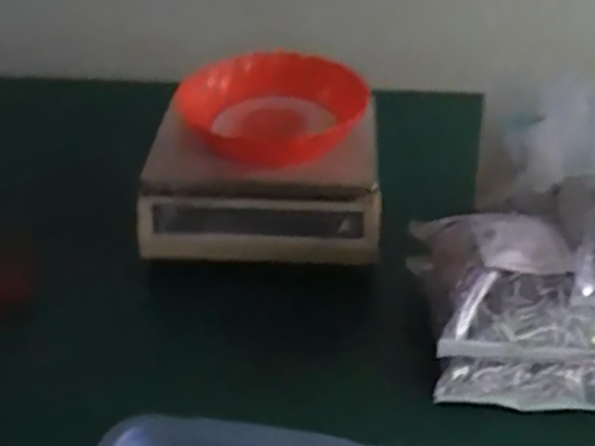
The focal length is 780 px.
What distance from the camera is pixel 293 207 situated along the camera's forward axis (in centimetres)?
80.0

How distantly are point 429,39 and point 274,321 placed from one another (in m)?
0.80

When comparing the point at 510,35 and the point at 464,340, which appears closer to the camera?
the point at 464,340

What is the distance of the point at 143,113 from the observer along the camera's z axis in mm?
1228

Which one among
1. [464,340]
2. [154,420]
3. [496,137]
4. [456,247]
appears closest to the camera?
[154,420]

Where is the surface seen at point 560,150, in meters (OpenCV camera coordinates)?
(0.268, -0.073, 0.796)

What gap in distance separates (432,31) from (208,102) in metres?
0.70

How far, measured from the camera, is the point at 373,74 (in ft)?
4.85

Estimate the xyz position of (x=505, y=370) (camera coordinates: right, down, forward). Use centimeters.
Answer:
(18.5, 13.1, 69.3)

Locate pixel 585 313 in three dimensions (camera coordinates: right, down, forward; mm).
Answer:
(253, 80, 686)

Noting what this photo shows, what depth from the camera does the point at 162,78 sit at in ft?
3.57

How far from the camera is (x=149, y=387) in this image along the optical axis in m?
0.90

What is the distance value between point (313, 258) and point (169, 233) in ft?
0.50

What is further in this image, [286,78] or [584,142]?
[286,78]

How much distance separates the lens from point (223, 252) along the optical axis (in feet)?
2.68

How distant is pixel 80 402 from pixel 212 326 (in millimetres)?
204

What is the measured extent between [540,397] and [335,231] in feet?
0.85

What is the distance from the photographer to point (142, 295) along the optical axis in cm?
87.1

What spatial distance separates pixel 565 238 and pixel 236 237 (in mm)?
323

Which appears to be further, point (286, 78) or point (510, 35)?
point (510, 35)

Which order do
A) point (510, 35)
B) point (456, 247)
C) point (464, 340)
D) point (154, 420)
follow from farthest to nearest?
point (510, 35), point (456, 247), point (464, 340), point (154, 420)

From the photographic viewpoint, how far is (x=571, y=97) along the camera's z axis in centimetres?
78.2

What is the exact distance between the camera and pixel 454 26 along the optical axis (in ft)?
4.75
